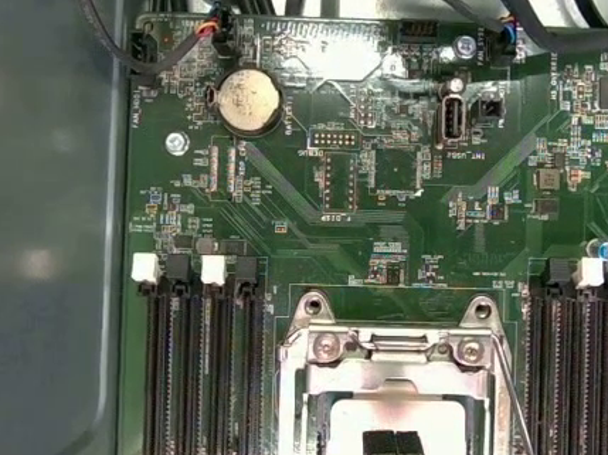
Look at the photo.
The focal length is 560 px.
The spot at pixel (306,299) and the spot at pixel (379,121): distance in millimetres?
63
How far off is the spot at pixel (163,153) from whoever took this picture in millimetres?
190
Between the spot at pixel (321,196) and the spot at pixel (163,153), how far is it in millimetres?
54
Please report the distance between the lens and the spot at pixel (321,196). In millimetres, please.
186
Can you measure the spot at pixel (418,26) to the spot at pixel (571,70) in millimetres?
54
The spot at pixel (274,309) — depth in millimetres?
186
